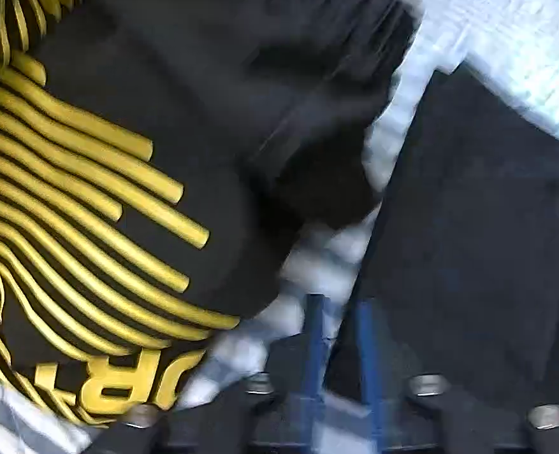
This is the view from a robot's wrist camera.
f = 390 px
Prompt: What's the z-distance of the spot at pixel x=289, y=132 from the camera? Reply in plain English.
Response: In camera coordinates, the spot at pixel x=289, y=132 has a depth of 5.2 inches.

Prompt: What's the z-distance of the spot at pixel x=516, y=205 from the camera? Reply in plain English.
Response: In camera coordinates, the spot at pixel x=516, y=205 has a depth of 8.5 inches.

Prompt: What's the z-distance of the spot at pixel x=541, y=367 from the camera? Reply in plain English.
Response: In camera coordinates, the spot at pixel x=541, y=367 has a depth of 7.1 inches.

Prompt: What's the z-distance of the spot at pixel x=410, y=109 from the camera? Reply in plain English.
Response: In camera coordinates, the spot at pixel x=410, y=109 has a depth of 9.5 inches.

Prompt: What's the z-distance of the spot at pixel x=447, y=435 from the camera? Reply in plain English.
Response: In camera coordinates, the spot at pixel x=447, y=435 has a depth of 2.3 inches.

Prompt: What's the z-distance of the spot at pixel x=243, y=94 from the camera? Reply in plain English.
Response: In camera coordinates, the spot at pixel x=243, y=94 has a depth of 5.2 inches.

